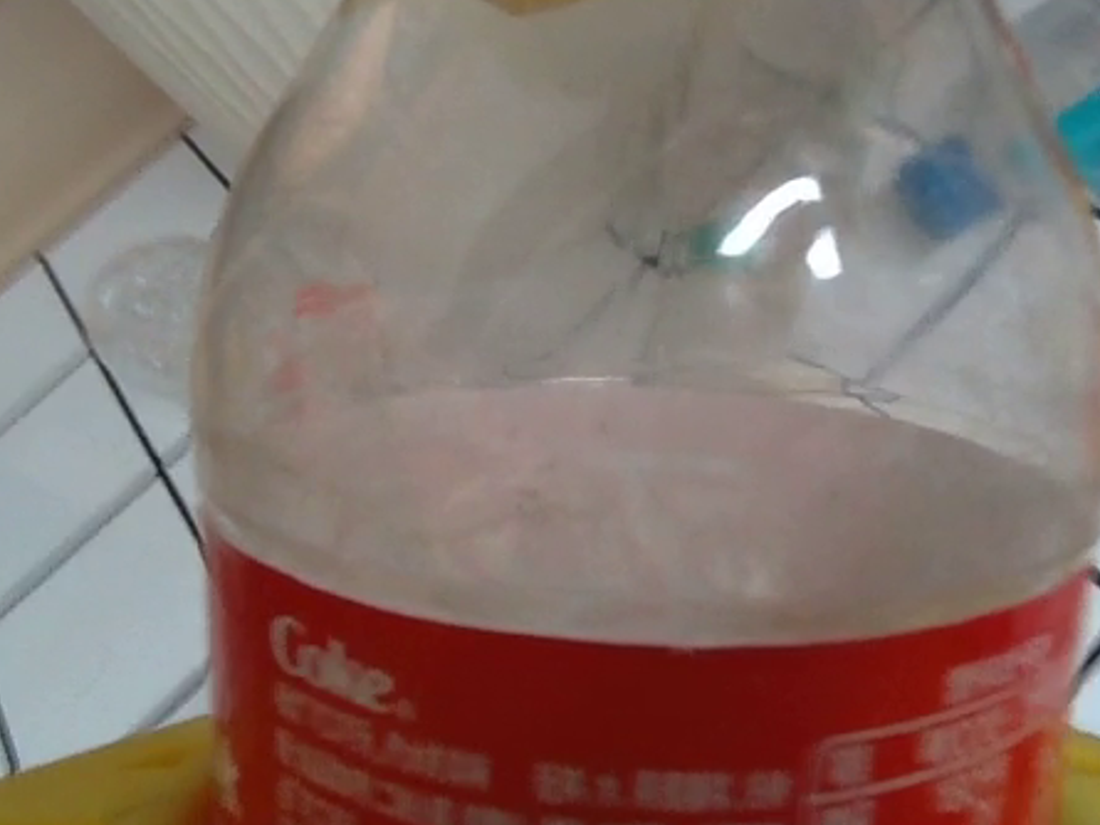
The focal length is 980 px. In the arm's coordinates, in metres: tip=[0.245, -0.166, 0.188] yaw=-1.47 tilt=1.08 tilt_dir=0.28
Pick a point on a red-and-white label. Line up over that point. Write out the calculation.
Red-and-white label: at (468, 806)
Going straight down, the gripper lands at: (623, 759)
Offset right in the image: about 0.005 m (as if seen from straight overhead; perspective puts the point's pixel left of the landing spot)
Offset up in the image: about -0.013 m
Image right, in the arm's axes = (cos(yaw), sin(yaw)) = (cos(-1.47), sin(-1.47)) = (0.101, -0.995)
Image up, in the arm's axes = (-sin(yaw), cos(yaw)) = (0.995, 0.101)
Move = offset right * image right + offset up * image up = 0.005 * (0.101, -0.995) + (-0.013) * (0.995, 0.101) = (-0.012, -0.006) m
Goal = tip + move = (0.245, -0.166) + (-0.012, -0.006) = (0.233, -0.172) m
Length of the move = sqrt((-0.012)^2 + (-0.006)^2) = 0.013 m
Already lined up (within 0.02 m)? 0.013 < 0.02, so yes
